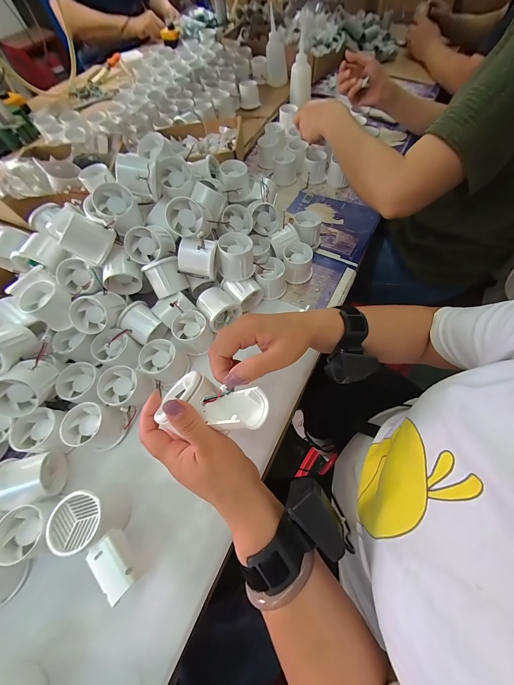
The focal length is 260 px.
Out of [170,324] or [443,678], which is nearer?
[443,678]

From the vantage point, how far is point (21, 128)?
0.718 meters

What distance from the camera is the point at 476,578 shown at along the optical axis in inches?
6.14

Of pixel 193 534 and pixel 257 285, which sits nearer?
pixel 193 534

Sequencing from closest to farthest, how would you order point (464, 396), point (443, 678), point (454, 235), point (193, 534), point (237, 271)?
1. point (443, 678)
2. point (464, 396)
3. point (193, 534)
4. point (237, 271)
5. point (454, 235)

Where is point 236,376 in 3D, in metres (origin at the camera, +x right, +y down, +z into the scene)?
(-0.017, 0.030, 0.240)

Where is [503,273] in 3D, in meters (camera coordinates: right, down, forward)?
(0.684, -0.193, 0.650)

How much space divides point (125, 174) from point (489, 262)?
713 mm

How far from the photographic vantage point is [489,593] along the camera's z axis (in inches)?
5.79

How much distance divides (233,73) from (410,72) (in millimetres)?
572

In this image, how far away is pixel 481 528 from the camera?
6.45 inches

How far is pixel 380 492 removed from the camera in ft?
0.807

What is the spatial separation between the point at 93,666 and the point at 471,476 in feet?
1.301

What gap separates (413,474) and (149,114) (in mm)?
968

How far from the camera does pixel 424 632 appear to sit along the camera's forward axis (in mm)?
165

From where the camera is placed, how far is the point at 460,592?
0.521ft

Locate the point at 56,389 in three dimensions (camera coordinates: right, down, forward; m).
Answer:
(-0.257, 0.059, 0.362)

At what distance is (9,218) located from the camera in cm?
61.7

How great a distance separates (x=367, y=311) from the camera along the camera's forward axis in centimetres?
33.4

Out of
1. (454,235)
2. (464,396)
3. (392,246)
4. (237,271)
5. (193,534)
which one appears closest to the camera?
(464,396)

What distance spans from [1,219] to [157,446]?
2.337 ft

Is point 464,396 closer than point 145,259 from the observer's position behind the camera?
Yes

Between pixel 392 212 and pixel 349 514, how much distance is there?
45.3 cm
